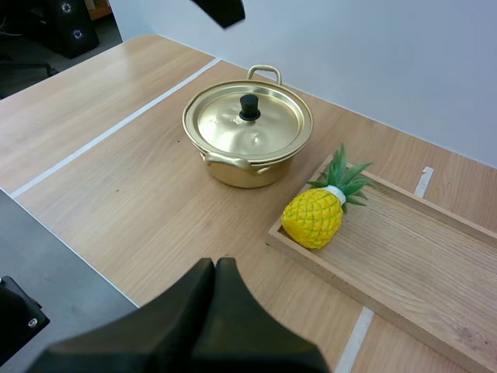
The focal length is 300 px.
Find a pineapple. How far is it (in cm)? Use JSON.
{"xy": [311, 219], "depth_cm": 31.0}
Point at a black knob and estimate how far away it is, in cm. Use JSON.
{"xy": [249, 101], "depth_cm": 37.3}
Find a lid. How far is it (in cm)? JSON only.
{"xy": [254, 120], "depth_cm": 38.5}
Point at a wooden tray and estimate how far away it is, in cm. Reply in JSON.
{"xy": [409, 259], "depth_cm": 34.3}
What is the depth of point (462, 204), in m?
0.405
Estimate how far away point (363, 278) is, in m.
0.328
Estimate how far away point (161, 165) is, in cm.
44.0
